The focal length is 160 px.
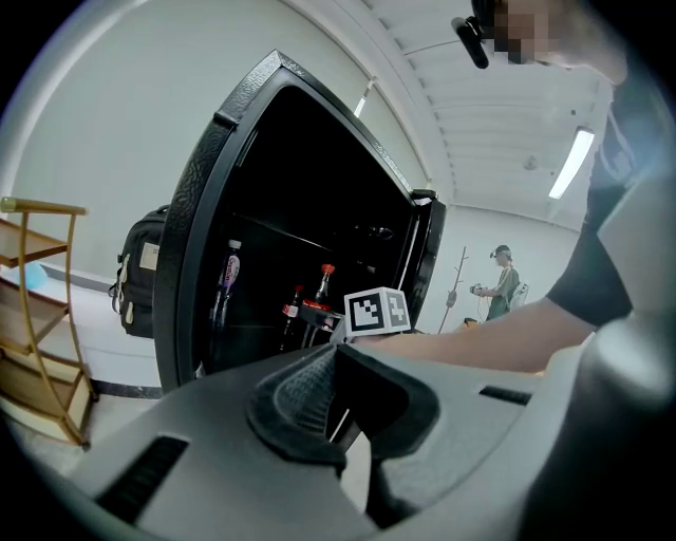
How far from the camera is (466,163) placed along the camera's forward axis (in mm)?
1902

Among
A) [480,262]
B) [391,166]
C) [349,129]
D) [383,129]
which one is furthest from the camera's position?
[480,262]

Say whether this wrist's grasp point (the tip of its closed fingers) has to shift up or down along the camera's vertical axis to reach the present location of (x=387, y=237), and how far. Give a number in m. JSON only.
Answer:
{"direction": "up", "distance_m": 0.121}

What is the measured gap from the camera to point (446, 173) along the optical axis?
2229 mm

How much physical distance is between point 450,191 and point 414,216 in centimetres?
350.1

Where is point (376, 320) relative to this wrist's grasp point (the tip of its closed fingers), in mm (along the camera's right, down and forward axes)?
(46, 21, 104)

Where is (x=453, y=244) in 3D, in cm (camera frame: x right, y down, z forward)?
(238.8, -48.9, 285.8)

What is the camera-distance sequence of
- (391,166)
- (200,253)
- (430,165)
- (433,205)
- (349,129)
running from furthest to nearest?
(430,165) → (433,205) → (391,166) → (349,129) → (200,253)

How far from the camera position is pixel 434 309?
287.9 centimetres

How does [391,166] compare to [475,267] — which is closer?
[391,166]

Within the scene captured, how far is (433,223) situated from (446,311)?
3.029 meters

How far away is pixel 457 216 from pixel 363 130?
3.819 m

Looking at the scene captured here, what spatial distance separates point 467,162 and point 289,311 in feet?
10.589

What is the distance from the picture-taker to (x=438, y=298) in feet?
9.400

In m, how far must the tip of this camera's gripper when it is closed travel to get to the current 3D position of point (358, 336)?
0.137

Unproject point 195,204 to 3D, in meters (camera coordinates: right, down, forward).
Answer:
(-0.107, -0.048, 0.091)

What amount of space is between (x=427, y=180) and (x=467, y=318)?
2.660 m

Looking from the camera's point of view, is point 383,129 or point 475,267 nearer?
point 383,129

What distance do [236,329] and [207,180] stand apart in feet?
1.427

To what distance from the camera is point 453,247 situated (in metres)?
2.848

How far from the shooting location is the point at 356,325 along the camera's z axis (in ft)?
0.748

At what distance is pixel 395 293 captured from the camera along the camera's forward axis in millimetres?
243

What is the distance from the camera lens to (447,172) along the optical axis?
7.274 ft

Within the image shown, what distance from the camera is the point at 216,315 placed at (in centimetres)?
34.1

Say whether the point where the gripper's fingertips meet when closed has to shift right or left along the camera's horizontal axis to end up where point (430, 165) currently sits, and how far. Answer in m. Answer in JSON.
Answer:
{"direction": "right", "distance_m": 1.409}

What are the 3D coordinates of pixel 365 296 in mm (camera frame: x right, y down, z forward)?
(42, 43, 235)

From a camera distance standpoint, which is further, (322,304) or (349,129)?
(322,304)
